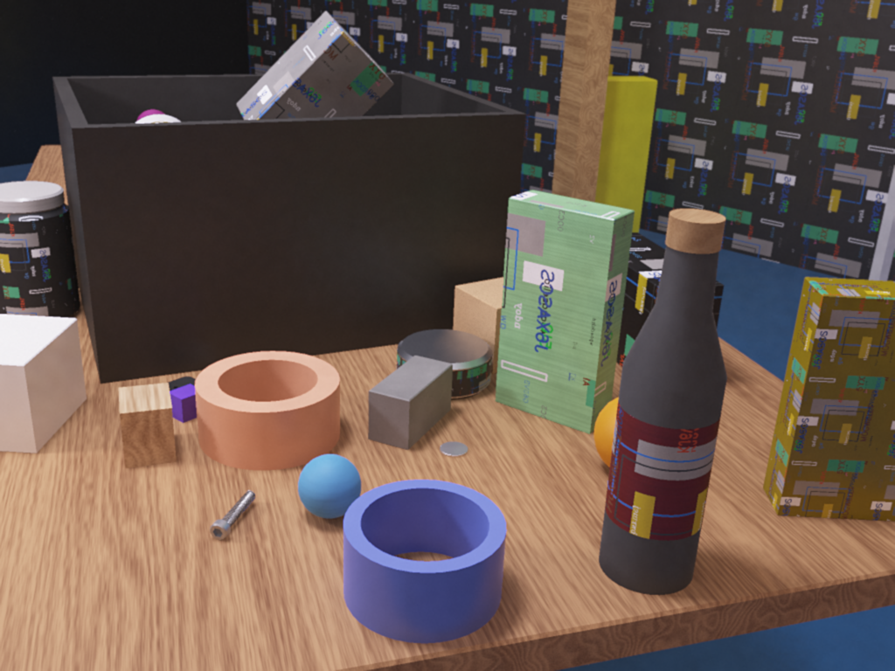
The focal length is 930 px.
In this photo, of the bolt at x=231, y=516 and the spot at x=607, y=310, the one closer to the camera is the bolt at x=231, y=516.
The bolt at x=231, y=516 lies at a distance from the block at x=147, y=425 of about 110 mm.
Along the camera's viewing axis, the can at x=455, y=352 is 813 mm out.
In this image, the block at x=147, y=425 is behind the spot at x=611, y=534 by roughly 99 mm.
The photo places the box at x=562, y=307 at a depth of 737 mm.
The estimated depth of the spot at x=586, y=37 from the camera is 2602 mm.
The difference in camera distance, the spot at x=71, y=59 minus the spot at x=335, y=339, is 3303 mm.
The spot at x=725, y=335 is at a depth of 2600 mm.
